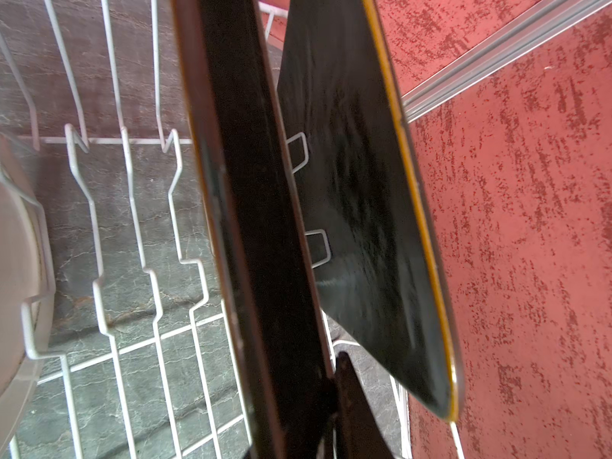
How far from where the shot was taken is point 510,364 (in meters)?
0.316

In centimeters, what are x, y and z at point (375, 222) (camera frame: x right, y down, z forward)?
(3.0, -0.3, 10.9)

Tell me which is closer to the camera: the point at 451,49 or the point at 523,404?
the point at 523,404

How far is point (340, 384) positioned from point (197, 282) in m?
0.203

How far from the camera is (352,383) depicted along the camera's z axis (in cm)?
6.9

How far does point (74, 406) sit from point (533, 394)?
1.447ft

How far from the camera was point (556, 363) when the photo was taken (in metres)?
0.282

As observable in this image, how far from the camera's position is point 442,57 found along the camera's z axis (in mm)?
381

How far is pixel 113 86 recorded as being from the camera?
22.7cm

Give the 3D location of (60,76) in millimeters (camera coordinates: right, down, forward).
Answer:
(-196, -115, 209)

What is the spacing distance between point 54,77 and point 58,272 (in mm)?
144

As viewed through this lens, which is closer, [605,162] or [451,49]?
[605,162]

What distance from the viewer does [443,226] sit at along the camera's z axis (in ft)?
1.338

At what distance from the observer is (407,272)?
3.63 inches

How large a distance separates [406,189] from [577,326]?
33.7cm

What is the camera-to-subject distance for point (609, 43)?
0.268 metres

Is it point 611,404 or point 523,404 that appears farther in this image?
point 523,404
